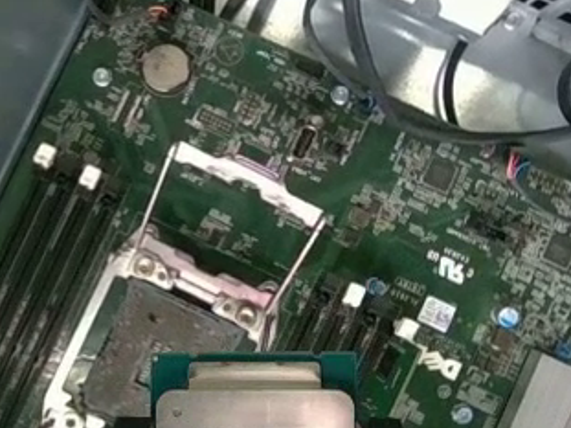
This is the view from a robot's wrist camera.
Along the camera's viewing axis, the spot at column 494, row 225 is 0.312 metres out.
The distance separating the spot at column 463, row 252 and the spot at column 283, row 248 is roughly 0.075 metres.
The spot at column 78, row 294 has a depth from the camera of 0.299 metres.
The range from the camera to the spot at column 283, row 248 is 0.306 metres.
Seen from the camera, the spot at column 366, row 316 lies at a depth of 0.295 metres.
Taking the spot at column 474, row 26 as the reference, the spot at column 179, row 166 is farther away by 0.074 metres.
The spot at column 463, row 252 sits 0.312 metres from the camera.
